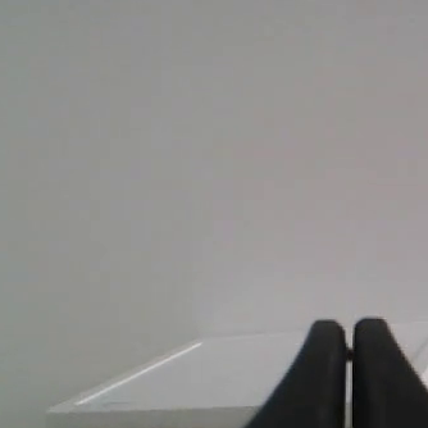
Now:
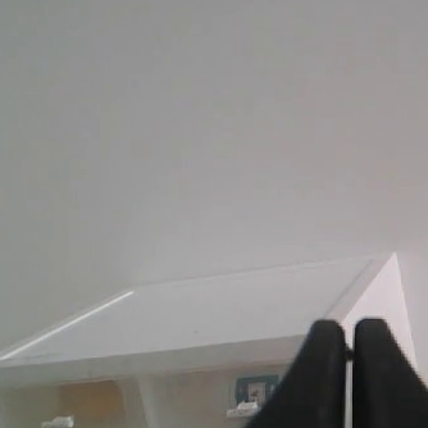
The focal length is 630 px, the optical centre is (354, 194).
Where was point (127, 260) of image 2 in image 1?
[198, 312]
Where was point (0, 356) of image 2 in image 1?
[77, 401]
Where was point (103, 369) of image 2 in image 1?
[174, 421]
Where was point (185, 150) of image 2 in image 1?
[260, 207]
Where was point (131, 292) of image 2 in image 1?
[200, 344]
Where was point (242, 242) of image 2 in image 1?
[310, 300]
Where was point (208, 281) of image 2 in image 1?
[274, 337]
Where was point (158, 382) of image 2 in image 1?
out of view
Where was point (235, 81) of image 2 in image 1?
[311, 143]
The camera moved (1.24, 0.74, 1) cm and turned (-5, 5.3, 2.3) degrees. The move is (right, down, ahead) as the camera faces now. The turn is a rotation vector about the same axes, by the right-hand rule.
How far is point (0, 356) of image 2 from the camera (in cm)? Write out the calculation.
Same point in image 1: (77, 401)
Lens distortion: too large to triangulate
Depth ≈ 59.4 cm
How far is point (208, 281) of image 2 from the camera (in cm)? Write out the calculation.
Same point in image 1: (274, 337)
Lens distortion: small
Corrected for the turn = (274, 337) rotated by (5, -5.3, -2.3) degrees = (220, 286)
Shift in x = 220 − 208 = 12 px
Pixels from centre = 220 − 354 = -134 px
Depth = (focal length × move right − pixels from centre × move ahead) ÷ shift = (630 × 1.24 − (-134) × 1) ÷ 12 = (781.2 − (-134)) ÷ 12 = 915.2 ÷ 12 = 76.3 cm
